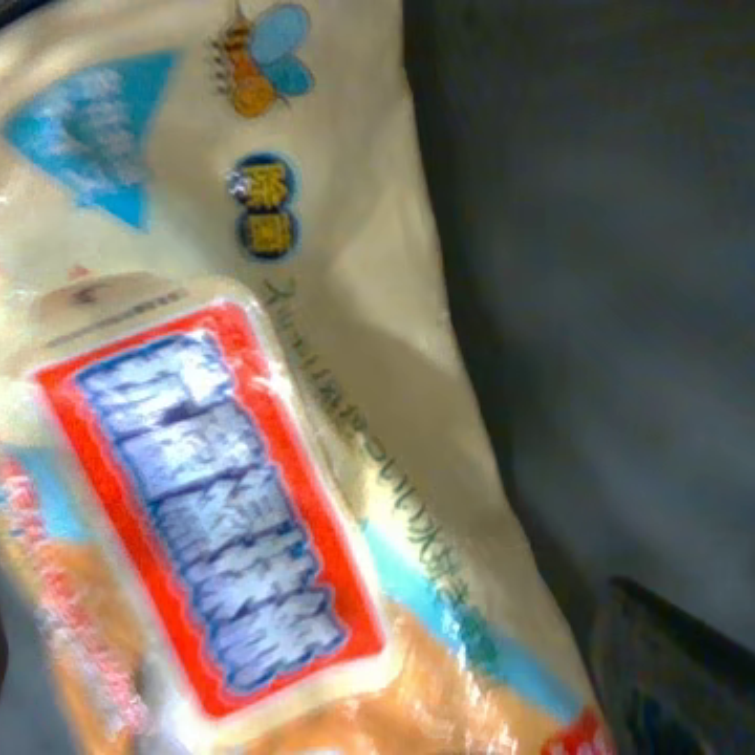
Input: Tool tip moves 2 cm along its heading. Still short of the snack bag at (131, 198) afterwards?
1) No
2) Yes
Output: 2)
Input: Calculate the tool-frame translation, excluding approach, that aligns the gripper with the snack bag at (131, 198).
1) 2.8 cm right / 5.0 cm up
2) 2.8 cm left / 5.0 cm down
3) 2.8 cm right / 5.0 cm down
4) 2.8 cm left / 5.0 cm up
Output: 4)
